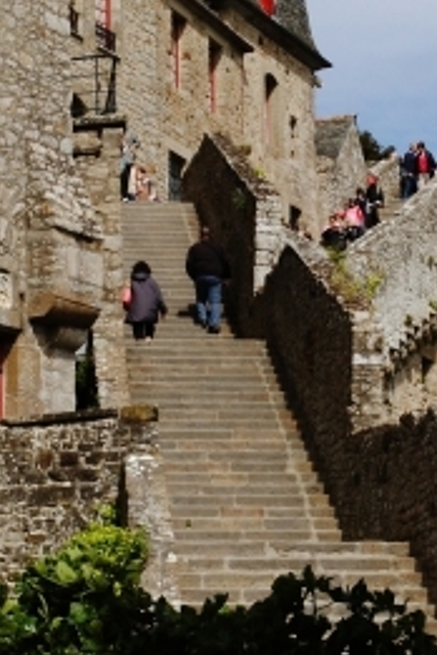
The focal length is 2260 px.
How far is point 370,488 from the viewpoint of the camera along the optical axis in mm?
20039

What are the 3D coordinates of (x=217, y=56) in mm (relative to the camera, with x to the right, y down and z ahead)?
(-23, -4890, 40651)

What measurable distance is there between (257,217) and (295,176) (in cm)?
1759

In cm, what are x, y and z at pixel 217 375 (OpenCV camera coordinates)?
(-1, 51, 2417)

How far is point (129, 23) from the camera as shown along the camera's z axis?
35833mm

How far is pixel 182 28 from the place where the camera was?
128 ft

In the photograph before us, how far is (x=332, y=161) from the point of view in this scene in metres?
47.5

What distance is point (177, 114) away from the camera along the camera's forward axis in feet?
125

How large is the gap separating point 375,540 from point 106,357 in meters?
5.00

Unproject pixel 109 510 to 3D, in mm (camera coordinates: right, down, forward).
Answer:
(-932, 1565, 19302)

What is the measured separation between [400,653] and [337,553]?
1215 centimetres

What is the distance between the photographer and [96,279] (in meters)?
21.9

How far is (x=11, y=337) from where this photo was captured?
2129 cm

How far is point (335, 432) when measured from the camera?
2132 cm

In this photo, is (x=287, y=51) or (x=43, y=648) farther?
(x=287, y=51)

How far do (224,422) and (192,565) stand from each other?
15.7ft

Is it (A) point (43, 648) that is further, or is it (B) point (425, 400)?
(B) point (425, 400)

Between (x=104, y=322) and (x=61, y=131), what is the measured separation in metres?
2.32

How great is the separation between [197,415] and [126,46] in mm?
13981

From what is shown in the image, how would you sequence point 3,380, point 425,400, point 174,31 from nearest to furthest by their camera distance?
point 3,380, point 425,400, point 174,31

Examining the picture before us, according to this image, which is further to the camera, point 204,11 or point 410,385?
point 204,11

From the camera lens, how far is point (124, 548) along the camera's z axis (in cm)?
1803

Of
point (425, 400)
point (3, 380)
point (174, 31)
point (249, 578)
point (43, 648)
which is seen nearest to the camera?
point (43, 648)
